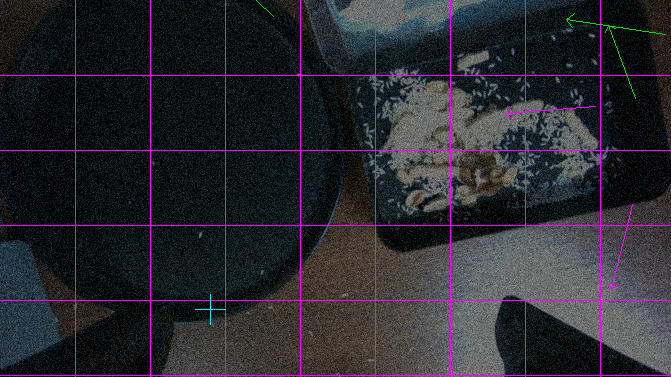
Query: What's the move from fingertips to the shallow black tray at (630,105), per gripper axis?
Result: right: 28.5 cm, up: 0.9 cm, forward: 25.8 cm
